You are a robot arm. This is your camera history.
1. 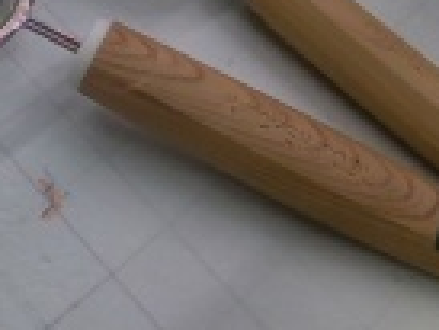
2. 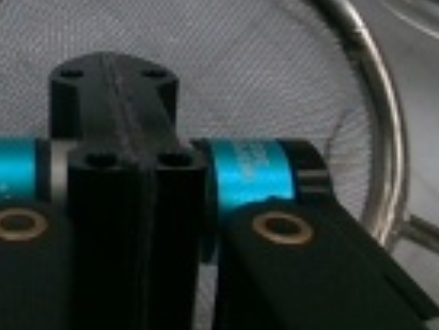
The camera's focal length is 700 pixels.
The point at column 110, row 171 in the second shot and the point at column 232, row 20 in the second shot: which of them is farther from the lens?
The point at column 232, row 20 in the second shot.
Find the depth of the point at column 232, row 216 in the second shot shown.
The depth is 7.2 cm.
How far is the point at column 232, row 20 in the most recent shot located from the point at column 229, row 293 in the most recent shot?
7.7 cm
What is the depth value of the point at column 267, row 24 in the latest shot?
About 13.9 cm from the camera.
